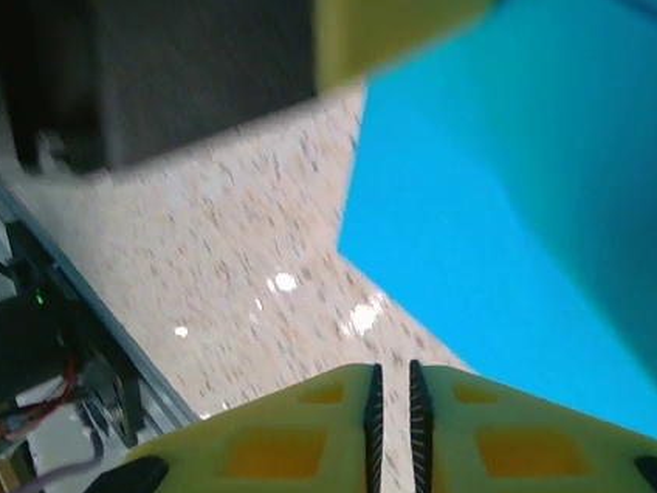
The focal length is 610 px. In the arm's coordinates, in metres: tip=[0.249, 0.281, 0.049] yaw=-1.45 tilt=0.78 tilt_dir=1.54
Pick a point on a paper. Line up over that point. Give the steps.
Paper: pixel (619, 208)
Spot straight below the gripper: (543, 287)
Error right in the picture ≈ 0.013 m
Error up in the picture ≈ 0.022 m
Picture right, in the arm's axes = (cos(yaw), sin(yaw)) = (cos(-1.45), sin(-1.45)) = (0.121, -0.993)
Picture up, in the arm's axes = (-sin(yaw), cos(yaw)) = (0.993, 0.121)
Move = error right × picture right + error up × picture up = 0.013 × (0.121, -0.993) + 0.022 × (0.993, 0.121) = (0.023, -0.010) m
New position = tip + move = (0.249, 0.281) + (0.023, -0.010) = (0.272, 0.271) m
Distance to move = √(0.023² + (-0.010)²) = 0.025 m
Lined up to begin with (within 0.02 m)? 0.025 ≥ 0.02, so no
